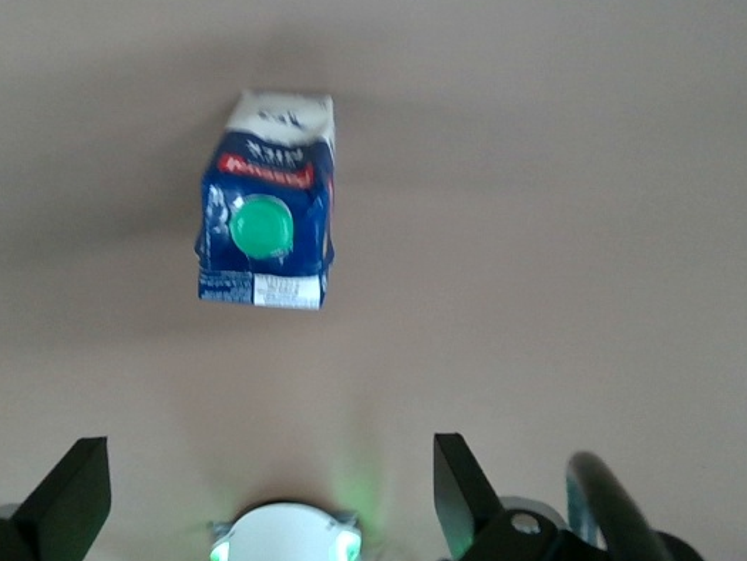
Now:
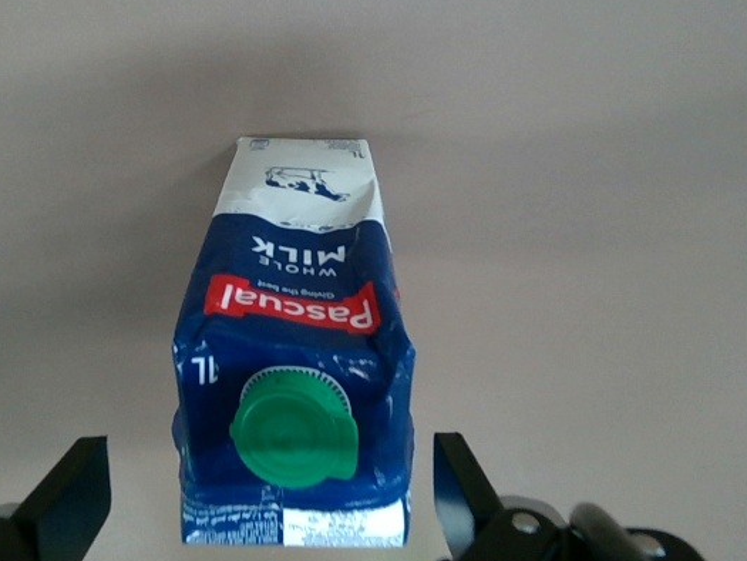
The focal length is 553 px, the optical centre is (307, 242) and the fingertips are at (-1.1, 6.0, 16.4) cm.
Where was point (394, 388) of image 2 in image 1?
[314, 209]
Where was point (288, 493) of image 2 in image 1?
[257, 265]
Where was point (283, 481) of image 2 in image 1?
[255, 254]
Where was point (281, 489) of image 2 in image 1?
[254, 261]
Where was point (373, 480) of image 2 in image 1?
[302, 260]
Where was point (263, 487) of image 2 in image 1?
[245, 265]
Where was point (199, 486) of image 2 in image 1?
[210, 260]
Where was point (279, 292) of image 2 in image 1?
[260, 166]
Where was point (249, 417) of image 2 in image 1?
[239, 220]
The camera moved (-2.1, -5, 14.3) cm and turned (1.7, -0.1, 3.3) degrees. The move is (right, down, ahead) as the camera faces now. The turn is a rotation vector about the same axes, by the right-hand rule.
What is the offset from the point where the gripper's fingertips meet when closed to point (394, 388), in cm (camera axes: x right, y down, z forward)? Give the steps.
Match in image 1: (314, 209)
Lens distortion: small
With the camera's turn undone = (314, 209) rotated by (-1.7, 0.1, -3.3) degrees = (314, 225)
Shift in y = 225 - 388 = -163 px
Pixels from centre = 225 - 242 = -17 px
Depth = (focal length * move down - pixels from centre * move ahead) / shift = (553 * (-5) - (-17) * 14.3) / (-163) = (-2765 - (-243.1)) / (-163) = -2521.9 / (-163) = 15.5 cm
Right of the camera = (x - centre x) * depth / focal length = (394 - 307) * 15.5 / 553 = 2.4 cm
Down from the camera = (y - centre y) * depth / focal length = (388 - 242) * 15.5 / 553 = 4.1 cm
Offset = (right, down, depth) - fingertips = (2.4, 4.1, 15.5) - (-1.1, 6.0, 16.4) = (3.5, -1.9, -0.9) cm
Between the fingers? no
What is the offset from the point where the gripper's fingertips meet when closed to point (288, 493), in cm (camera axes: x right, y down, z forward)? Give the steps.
Match in image 1: (257, 265)
Lens distortion: small
With the camera's turn undone = (257, 265) rotated by (-1.7, 0.1, -3.3) degrees = (260, 284)
Shift in y = 284 - 493 = -209 px
Pixels from centre = 284 - 242 = 42 px
Depth = (focal length * move down - pixels from centre * move ahead) / shift = (553 * (-5) - 42 * 14.3) / (-209) = (-2765 - 600.6) / (-209) = -3365.6 / (-209) = 16.1 cm
Right of the camera = (x - centre x) * depth / focal length = (288 - 307) * 16.1 / 553 = -0.6 cm
Down from the camera = (y - centre y) * depth / focal length = (493 - 242) * 16.1 / 553 = 7.3 cm
Offset = (right, down, depth) - fingertips = (-0.6, 7.3, 16.1) - (-1.1, 6.0, 16.4) = (0.5, 1.3, -0.3) cm
Between the fingers? maybe
